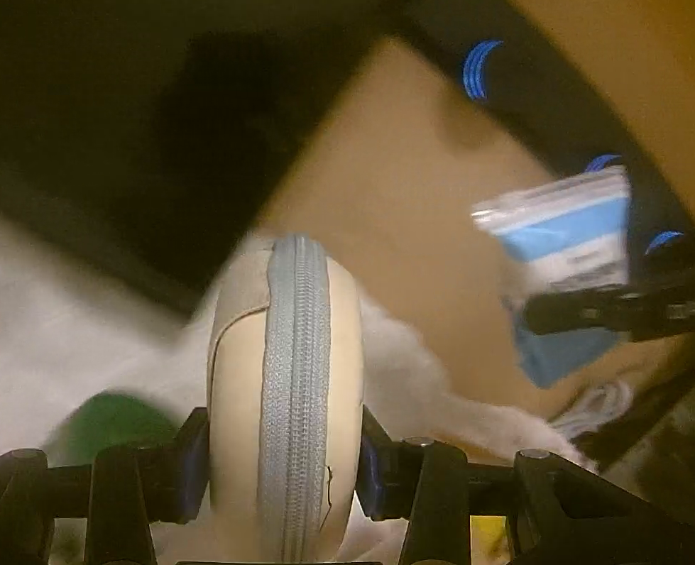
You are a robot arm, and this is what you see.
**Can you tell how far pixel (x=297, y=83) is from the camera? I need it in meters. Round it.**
0.28 metres

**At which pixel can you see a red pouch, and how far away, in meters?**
red pouch not visible

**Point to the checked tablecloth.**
not in view

